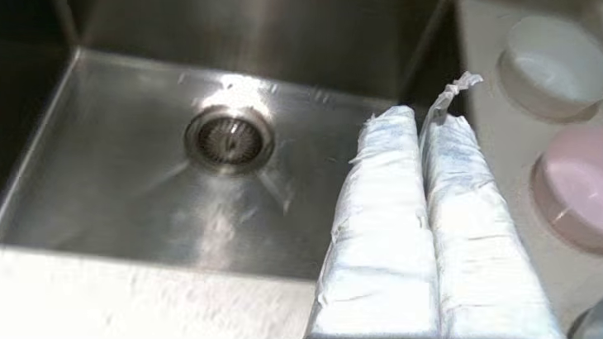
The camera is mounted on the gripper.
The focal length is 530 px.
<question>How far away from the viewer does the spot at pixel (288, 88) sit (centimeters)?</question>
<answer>It's 77.1 cm away.</answer>
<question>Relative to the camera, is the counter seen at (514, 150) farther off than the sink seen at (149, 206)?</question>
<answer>Nope</answer>
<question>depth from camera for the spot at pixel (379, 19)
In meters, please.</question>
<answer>0.658 m.</answer>
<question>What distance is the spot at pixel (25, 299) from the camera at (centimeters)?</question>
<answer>37.8 cm or so.</answer>
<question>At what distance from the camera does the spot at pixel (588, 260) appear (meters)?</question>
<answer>Somewhere near 0.449 m.</answer>
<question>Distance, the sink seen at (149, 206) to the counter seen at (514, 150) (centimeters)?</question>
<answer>It comes to 42.4 cm.</answer>
